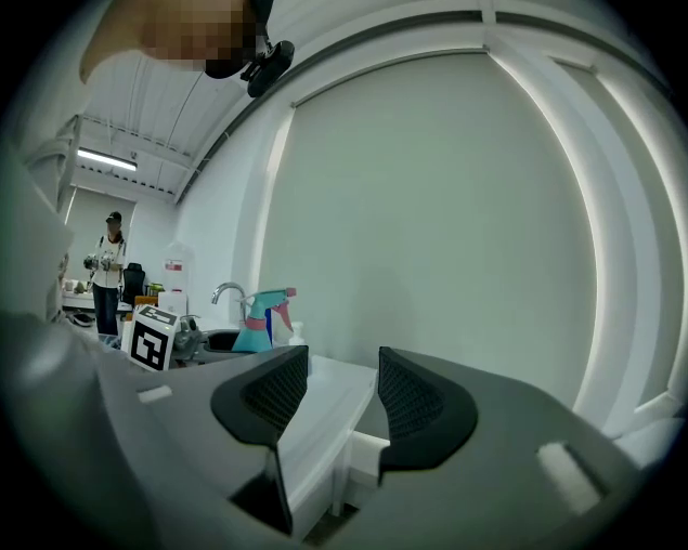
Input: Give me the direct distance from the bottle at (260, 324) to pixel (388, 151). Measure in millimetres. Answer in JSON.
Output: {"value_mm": 752}
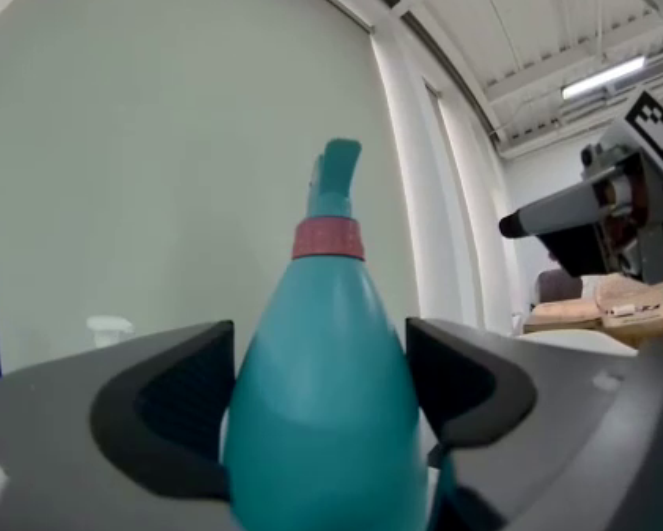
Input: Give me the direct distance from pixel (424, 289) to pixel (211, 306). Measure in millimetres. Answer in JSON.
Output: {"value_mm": 817}
